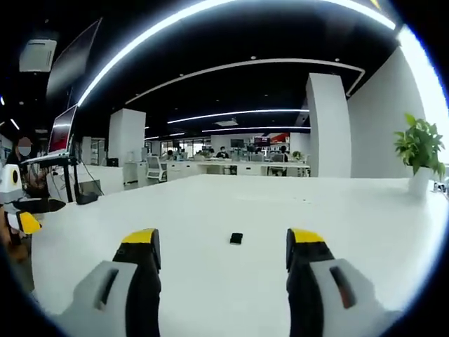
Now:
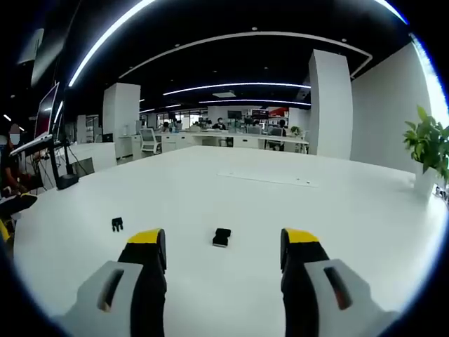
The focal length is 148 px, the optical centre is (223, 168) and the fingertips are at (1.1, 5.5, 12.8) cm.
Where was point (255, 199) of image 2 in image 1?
[260, 215]
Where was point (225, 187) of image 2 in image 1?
[234, 207]
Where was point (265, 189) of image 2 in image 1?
[269, 208]
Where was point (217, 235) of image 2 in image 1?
[232, 238]
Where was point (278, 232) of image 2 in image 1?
[284, 233]
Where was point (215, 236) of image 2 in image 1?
[231, 238]
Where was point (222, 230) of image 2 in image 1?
[236, 234]
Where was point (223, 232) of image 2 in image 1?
[237, 236]
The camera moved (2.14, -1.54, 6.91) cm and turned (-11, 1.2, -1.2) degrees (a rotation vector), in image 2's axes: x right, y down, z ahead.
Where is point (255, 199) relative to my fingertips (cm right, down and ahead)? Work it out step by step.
Match in image 1: (260, 215)
Lens distortion: too large to triangulate
Depth by eye ≈ 29.3 cm
Right of the camera ≈ 6.3 cm
Down from the camera ≈ 6.5 cm
Offset = (right, down, depth) − fingertips = (6.3, 6.5, 29.3) − (1.1, 5.5, 12.8) = (5.2, 1.0, 16.5) cm
If I closed now, would that point be between the fingertips? no
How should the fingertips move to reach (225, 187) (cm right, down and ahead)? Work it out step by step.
Match in image 1: (234, 207)
Lens distortion: too large to triangulate
Depth by eye ≈ 35.6 cm
Right of the camera = (x − centre x) × depth ÷ focal length = (225 − 223) × 35.6 ÷ 148 = 0.5 cm
Down from the camera = (y − centre y) × depth ÷ focal length = (187 − 168) × 35.6 ÷ 148 = 4.6 cm
Offset = (right, down, depth) − fingertips = (0.5, 4.6, 35.6) − (1.1, 5.5, 12.8) = (-0.6, -0.9, 22.8) cm
If I closed now, would that point be between the fingertips? no
